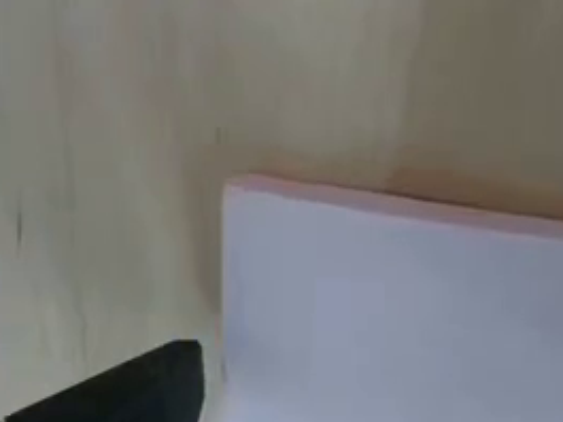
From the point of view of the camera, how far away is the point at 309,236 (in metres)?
0.103

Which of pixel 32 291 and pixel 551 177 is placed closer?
pixel 551 177

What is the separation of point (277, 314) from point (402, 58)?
0.148ft

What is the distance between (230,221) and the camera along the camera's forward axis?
0.347ft

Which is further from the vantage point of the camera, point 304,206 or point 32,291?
point 32,291

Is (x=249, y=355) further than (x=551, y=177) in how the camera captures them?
Yes

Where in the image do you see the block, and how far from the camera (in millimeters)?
(472, 382), 110 millimeters

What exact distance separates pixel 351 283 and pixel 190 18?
44 mm

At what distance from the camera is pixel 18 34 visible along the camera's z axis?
102 millimetres

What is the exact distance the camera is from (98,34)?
99 mm

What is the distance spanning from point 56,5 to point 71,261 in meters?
0.041

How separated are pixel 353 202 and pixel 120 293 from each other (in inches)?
1.75

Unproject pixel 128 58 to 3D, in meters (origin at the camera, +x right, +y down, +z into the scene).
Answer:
(-0.020, -0.021, 0.100)

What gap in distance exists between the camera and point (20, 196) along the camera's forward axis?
11.4 centimetres

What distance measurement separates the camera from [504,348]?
105 mm

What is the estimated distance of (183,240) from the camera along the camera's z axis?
0.368 feet

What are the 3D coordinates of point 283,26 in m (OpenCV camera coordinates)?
(0.001, -0.024, 0.093)

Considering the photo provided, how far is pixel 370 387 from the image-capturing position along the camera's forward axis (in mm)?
114
